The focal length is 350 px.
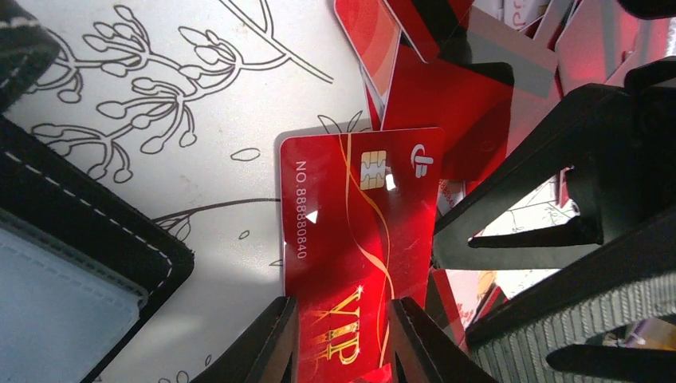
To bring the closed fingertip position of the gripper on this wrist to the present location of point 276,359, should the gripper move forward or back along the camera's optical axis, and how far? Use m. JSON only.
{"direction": "back", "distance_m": 0.022}

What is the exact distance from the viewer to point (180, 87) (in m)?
0.068

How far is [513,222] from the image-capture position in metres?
0.165

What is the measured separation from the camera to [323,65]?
0.085 m

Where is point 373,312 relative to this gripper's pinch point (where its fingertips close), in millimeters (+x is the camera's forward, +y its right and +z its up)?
(18, 9, -6)

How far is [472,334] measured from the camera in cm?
7.9

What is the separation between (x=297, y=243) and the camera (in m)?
0.092

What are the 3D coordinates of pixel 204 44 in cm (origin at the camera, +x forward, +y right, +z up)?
(6.8, -2.7, 2.9)

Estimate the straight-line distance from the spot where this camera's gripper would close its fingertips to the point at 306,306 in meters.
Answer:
0.012

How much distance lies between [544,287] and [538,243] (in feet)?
0.186

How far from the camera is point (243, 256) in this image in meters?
0.086

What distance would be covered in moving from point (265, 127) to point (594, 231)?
0.399ft

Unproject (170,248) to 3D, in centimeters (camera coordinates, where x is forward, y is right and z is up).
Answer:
(7.2, -3.5, -1.2)

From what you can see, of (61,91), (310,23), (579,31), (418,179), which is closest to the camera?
(61,91)

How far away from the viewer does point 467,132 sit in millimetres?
118

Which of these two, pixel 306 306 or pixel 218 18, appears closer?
pixel 218 18

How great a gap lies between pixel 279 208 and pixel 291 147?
16 mm

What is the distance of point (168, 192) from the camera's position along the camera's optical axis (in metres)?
0.071

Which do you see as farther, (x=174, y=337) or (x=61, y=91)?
(x=174, y=337)

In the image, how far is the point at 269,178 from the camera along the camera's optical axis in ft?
0.276

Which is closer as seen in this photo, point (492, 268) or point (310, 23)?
point (310, 23)

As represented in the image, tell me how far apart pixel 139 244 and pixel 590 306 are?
88 millimetres

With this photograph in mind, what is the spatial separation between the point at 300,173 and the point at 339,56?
31mm

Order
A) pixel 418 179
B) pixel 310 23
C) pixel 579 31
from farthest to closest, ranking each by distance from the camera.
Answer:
pixel 579 31
pixel 418 179
pixel 310 23

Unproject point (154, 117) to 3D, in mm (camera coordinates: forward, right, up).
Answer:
(66, -36, 14)

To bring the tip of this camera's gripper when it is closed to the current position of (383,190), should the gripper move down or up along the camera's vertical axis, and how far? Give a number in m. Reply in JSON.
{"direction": "up", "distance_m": 0.034}

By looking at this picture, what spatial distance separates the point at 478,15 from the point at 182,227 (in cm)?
10.4
